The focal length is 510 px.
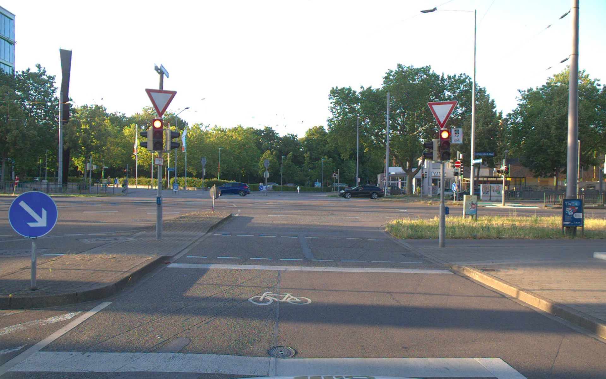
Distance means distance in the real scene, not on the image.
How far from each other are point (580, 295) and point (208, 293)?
17.4 feet

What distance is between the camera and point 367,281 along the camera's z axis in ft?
28.5

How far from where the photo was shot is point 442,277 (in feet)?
30.3

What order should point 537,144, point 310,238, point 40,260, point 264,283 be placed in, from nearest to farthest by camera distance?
1. point 264,283
2. point 40,260
3. point 310,238
4. point 537,144

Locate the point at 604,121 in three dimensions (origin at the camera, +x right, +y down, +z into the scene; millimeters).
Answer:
(36982, -7686, 63475)

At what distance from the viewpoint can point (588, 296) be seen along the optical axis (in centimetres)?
717

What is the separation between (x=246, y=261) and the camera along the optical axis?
10840mm

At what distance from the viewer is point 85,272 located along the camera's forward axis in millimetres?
8304

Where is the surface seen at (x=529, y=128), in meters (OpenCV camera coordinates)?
(29.48, -7.29, 67.75)

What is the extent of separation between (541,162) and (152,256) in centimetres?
5870

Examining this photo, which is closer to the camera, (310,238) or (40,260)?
(40,260)

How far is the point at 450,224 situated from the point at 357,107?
50321 mm

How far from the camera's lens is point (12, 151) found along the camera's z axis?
59.7m

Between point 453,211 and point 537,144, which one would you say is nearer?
point 453,211

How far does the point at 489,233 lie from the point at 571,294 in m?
9.86

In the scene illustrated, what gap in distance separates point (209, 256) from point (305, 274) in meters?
3.10

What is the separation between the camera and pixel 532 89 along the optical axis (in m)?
73.8

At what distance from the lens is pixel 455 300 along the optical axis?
24.2 ft

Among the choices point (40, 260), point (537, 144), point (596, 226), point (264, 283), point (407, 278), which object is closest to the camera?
point (264, 283)

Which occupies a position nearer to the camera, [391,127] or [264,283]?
[264,283]

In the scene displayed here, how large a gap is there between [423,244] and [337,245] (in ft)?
8.23

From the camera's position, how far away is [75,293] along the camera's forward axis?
6.68 m

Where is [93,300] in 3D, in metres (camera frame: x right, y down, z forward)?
(-2.83, 1.44, 6.73)
